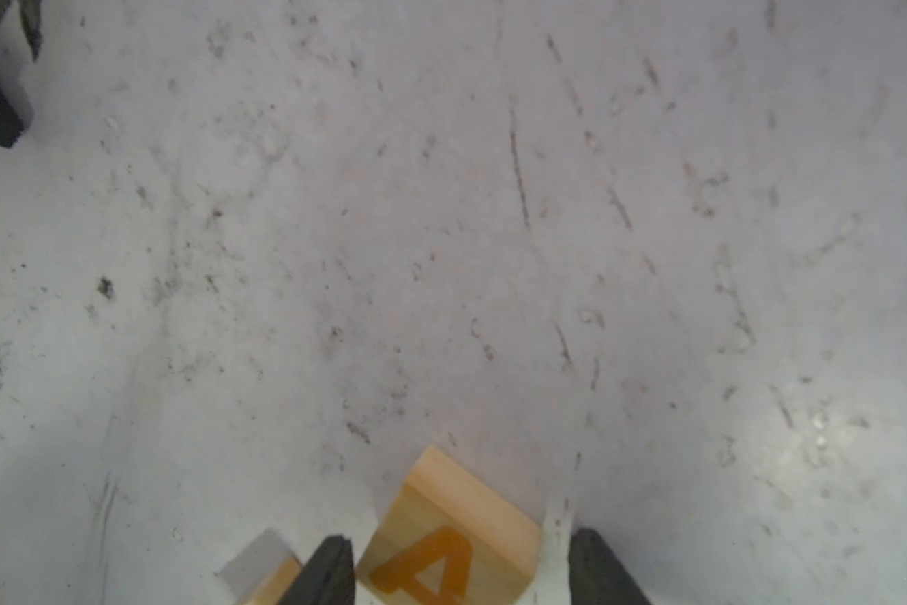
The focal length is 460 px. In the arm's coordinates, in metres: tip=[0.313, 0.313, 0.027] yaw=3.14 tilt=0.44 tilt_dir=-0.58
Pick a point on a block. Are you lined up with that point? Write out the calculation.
Block: at (448, 563)
Where the gripper would land: (459, 558)
Gap right in the image ≈ 0.000 m
Gap up in the image ≈ 0.002 m
Image right, in the arm's axes = (cos(yaw), sin(yaw)) = (cos(3.14), sin(3.14)) = (-1.000, 0.002)
Image up, in the arm's axes = (-sin(yaw), cos(yaw)) = (-0.002, -1.000)
Move = gap right × image right + gap up × image up = 0.000 × (-1.000, 0.002) + 0.002 × (-0.002, -1.000) = (0.000, -0.002) m
New position = tip + move = (0.313, 0.313) + (0.000, -0.002) = (0.313, 0.311) m
Length of the move = √(0.000² + (-0.002)²) = 0.002 m
Lined up (within 0.02 m)? 0.002 < 0.02, so yes
